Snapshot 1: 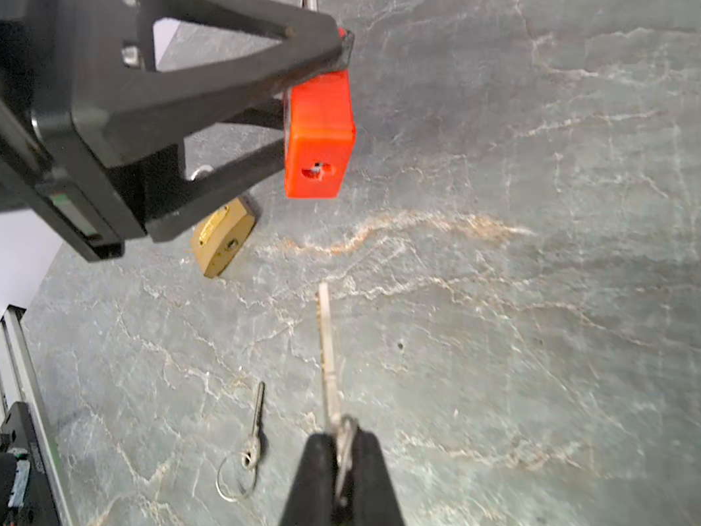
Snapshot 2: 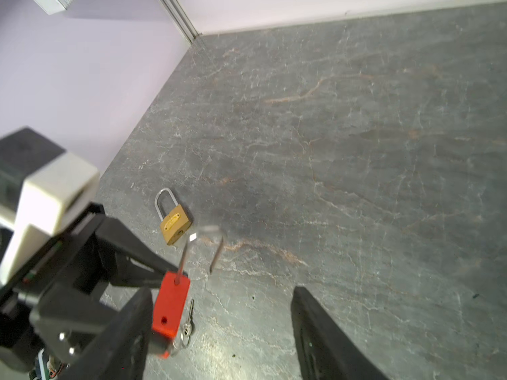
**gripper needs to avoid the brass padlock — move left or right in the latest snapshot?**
right

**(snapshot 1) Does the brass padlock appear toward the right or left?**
left

